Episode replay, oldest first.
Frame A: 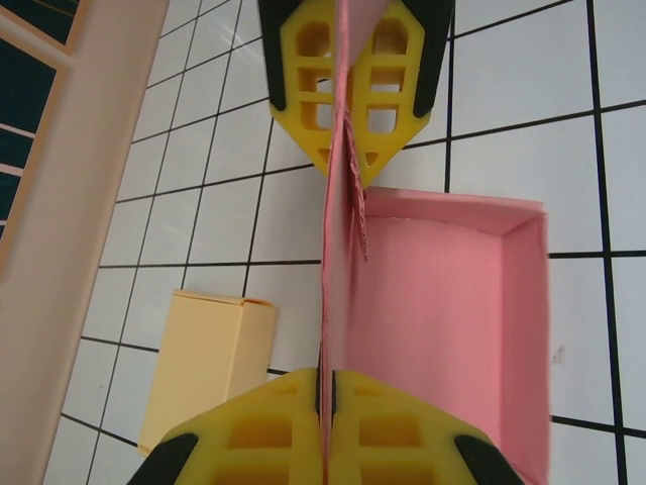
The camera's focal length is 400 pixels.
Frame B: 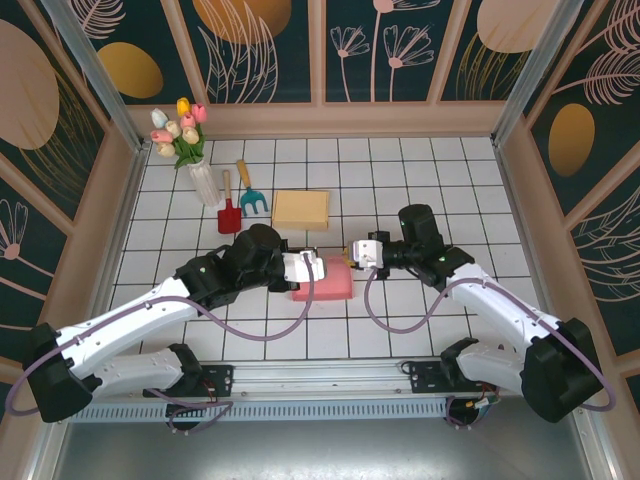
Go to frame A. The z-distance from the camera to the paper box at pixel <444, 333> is 247 mm.
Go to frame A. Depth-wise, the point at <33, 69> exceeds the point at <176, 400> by 200 mm.
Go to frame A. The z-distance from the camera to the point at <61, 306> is 563 mm.
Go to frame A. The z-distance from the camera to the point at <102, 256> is 578 mm.
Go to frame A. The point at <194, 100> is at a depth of 556 mm.
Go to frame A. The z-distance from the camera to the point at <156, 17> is 711 mm.
